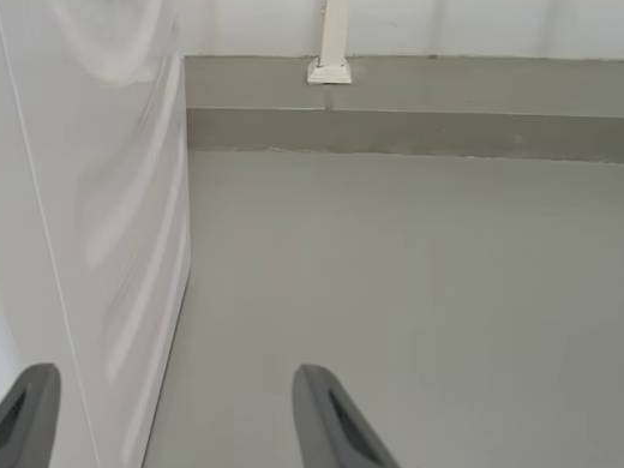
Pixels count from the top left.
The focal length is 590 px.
Input: How far from the camera would you say the surface at 57,219 is in millimetres? Use a full sentence.
Output: The camera is separated from the surface at 57,219 by 237 millimeters.
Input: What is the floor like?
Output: It is a smooth, plain grey floor.
Input: How far does the surface at 594,217 lie from the point of view of this shot in millimetres? Use a full sentence.
Output: The image puts the surface at 594,217 at a depth of 834 millimeters.
Input: Tell me which of the surface at 394,264 and the surface at 126,207 sits nearer to the lens. Use a full sentence.
Output: The surface at 394,264 and the surface at 126,207 differ in depth, and the closer of them is the surface at 126,207.
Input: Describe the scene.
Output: Two grey gripper fingers reach in from the bottom over an empty, smooth grey floor. A glossy white surface with wavy ripples stands on the left. At the back, a grey raised ledge runs across with a white post on it, in front of a whitish backdrop.
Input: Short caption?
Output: Gripper over a bare grey floor
Input: Compute the depth of the low kerb at 414,112 in camera coordinates. I need it in millimetres. Use a full sentence.
Output: The low kerb at 414,112 lies at roughly 907 millimeters from the camera.
